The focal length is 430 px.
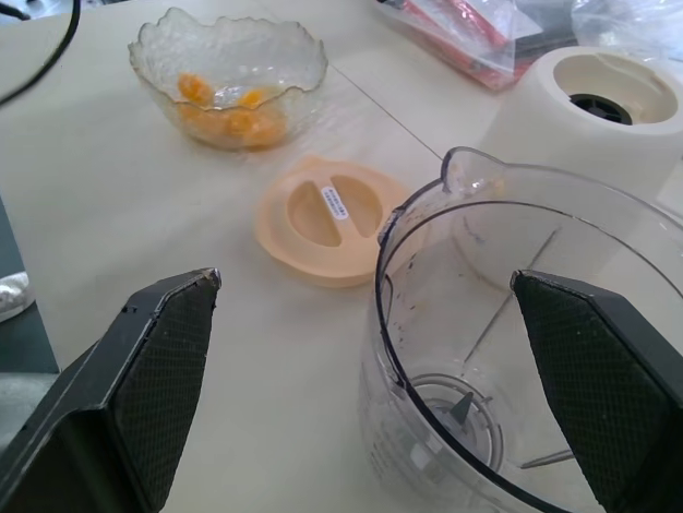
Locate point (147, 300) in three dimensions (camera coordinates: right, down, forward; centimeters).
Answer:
(-3.3, 0.8, 7.3)

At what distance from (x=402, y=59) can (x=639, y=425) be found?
535mm

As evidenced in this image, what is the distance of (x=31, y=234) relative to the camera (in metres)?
0.340

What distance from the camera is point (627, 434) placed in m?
0.064

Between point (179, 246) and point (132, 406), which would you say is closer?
point (132, 406)

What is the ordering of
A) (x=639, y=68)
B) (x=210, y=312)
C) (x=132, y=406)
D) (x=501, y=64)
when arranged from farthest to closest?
(x=501, y=64) > (x=639, y=68) > (x=210, y=312) > (x=132, y=406)

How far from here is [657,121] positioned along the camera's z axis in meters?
0.270

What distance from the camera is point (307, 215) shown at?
349mm

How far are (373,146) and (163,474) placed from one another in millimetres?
388

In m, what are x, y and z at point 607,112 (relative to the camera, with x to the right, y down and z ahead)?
(0.175, -0.095, 0.283)

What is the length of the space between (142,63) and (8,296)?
2.768 feet

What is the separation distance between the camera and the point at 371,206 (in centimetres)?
36.5

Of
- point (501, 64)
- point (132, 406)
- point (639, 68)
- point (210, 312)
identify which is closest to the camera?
point (132, 406)

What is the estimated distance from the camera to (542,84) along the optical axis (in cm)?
27.9

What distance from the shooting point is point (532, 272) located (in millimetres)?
99

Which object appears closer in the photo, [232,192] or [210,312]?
[210,312]

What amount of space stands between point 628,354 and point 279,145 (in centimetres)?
38.5

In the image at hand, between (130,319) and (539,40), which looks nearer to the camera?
(130,319)

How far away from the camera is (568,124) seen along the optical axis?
0.881 feet

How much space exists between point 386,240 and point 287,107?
286mm

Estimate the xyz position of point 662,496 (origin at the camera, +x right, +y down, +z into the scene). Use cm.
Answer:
(4.5, 3.4, 6.1)

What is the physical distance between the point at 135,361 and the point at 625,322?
0.076 meters

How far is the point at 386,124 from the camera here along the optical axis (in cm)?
44.9
